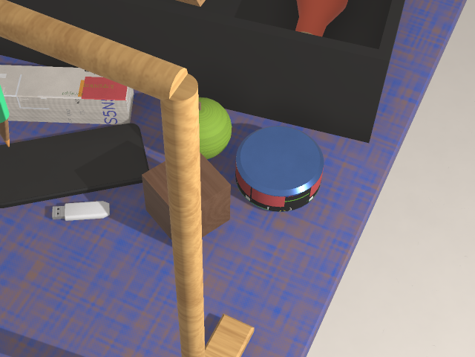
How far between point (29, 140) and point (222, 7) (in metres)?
0.282

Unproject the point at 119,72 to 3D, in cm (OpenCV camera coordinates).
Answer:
(-5.1, -4.6, 35.2)

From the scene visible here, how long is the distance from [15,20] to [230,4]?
603 mm

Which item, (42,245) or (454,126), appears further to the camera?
(454,126)

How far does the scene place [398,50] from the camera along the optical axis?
35.88 inches

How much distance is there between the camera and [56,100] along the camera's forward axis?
810mm

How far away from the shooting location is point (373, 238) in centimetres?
148.0

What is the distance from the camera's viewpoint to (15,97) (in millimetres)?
808

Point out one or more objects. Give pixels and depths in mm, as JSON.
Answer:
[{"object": "can", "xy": [279, 168], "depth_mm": 767}]

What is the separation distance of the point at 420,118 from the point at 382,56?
3.098 feet

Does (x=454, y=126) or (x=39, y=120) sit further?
(x=454, y=126)

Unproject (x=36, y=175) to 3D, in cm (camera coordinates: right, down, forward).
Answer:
(-19.6, -0.3, 78.8)

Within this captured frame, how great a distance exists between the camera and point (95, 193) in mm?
788

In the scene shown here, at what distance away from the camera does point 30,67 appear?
83.0 centimetres

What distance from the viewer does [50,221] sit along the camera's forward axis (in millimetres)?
768

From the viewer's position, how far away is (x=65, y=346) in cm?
69.3

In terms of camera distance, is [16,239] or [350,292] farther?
[350,292]

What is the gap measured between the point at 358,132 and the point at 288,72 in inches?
3.94
